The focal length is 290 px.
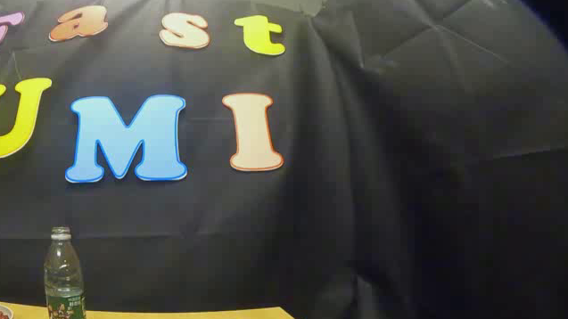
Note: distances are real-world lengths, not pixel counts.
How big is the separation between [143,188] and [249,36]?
0.765 m

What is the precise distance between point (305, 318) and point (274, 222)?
40.0 centimetres

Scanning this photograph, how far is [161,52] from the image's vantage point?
0.883m

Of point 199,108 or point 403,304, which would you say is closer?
point 403,304

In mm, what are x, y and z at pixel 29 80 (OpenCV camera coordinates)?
(-760, -369, 658)

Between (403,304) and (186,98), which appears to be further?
(186,98)

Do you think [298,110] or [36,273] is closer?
[36,273]

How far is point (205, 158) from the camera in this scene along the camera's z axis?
0.845 meters

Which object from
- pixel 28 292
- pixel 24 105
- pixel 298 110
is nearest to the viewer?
pixel 28 292

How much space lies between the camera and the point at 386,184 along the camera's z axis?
2.917 ft

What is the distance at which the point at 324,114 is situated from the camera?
1.050 m

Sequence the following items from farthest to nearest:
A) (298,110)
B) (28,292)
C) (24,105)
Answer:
(298,110)
(24,105)
(28,292)

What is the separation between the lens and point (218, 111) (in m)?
0.906

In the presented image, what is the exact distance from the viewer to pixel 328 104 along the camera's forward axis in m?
1.064

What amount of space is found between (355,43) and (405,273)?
0.921 metres

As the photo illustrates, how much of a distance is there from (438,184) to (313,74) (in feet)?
2.098

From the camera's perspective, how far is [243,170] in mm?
886

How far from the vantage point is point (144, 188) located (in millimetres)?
741

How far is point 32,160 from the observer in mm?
607

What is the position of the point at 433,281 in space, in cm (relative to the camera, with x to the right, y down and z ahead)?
(44.3, 33.6, 67.5)

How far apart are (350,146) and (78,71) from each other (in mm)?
949

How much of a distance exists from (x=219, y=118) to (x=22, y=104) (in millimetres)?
638

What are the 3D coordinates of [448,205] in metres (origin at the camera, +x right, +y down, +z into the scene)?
(0.457, 0.103, 0.700)
